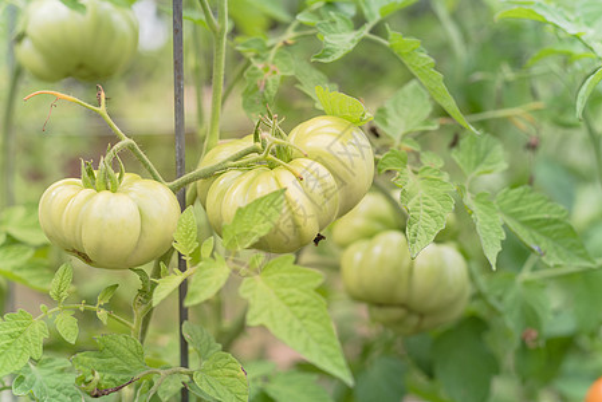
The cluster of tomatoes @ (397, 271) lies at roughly 830 mm from the camera.
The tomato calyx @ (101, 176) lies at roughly 555 mm from the camera.
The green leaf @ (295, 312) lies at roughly 485 mm from the camera.
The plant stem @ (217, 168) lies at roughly 560 mm from the camera.
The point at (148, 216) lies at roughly 552 mm from the camera.
